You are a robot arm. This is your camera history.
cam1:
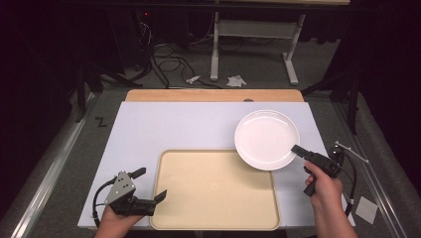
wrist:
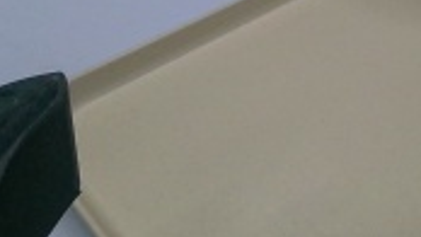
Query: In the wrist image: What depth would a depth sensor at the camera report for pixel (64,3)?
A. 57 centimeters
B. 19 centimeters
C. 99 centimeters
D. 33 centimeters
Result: D
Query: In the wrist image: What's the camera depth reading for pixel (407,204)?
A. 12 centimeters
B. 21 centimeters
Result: B
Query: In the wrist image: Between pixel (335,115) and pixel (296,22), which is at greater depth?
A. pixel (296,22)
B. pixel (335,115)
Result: A
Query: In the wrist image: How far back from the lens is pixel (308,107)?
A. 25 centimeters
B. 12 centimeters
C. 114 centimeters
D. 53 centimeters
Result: A
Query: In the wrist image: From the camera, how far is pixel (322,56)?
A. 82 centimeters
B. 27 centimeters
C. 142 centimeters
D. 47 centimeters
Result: B
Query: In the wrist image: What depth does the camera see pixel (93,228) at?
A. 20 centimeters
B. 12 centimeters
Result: A
